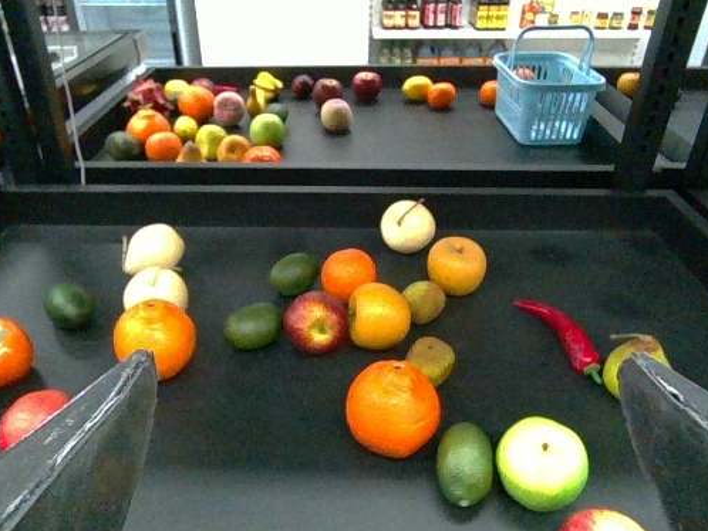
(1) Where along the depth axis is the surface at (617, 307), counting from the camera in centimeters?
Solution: The range from the camera to the surface at (617, 307) is 84.2 cm.
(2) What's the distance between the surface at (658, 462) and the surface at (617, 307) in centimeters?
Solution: The 3D distance between the surface at (658, 462) and the surface at (617, 307) comes to 82.0 cm.
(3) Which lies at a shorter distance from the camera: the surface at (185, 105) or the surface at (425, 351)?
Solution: The nearer to the camera, of the surface at (185, 105) and the surface at (425, 351), is the surface at (425, 351).
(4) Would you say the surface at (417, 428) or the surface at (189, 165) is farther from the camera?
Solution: Seen from the camera, of the surface at (417, 428) and the surface at (189, 165) the further one is the surface at (189, 165).
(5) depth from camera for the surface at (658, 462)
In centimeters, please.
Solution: The depth of the surface at (658, 462) is 9.5 cm.
